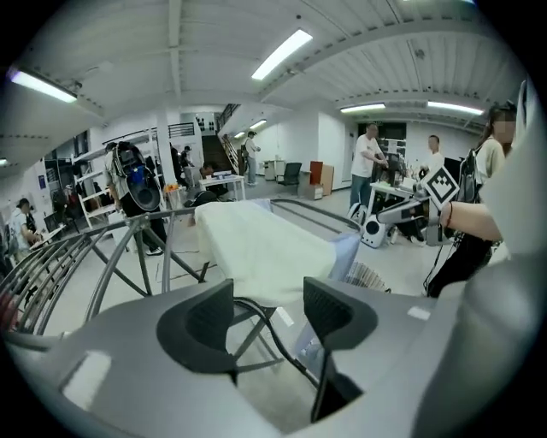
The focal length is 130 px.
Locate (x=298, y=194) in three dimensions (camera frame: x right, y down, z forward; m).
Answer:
(0.874, -0.647, 3.745)

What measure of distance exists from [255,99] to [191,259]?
3.991 meters

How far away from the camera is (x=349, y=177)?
4600 mm

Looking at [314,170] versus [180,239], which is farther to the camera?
[314,170]

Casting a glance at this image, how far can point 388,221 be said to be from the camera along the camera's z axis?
0.223 metres

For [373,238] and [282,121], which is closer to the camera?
[373,238]

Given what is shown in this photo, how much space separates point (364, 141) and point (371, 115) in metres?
3.137

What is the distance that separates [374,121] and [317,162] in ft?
9.498

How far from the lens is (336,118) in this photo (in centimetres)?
323.9

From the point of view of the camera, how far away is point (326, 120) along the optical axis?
10.067 feet

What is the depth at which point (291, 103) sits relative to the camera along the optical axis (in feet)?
10.807

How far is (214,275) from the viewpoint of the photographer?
3.971 ft

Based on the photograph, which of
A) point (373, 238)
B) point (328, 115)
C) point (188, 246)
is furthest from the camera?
point (328, 115)

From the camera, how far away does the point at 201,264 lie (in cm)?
134.2

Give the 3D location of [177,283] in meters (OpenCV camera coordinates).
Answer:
(-0.944, 0.693, 1.073)

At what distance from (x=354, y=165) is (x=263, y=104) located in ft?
9.633

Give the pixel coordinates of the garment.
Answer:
(255, 248)

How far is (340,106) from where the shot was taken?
2.869 meters
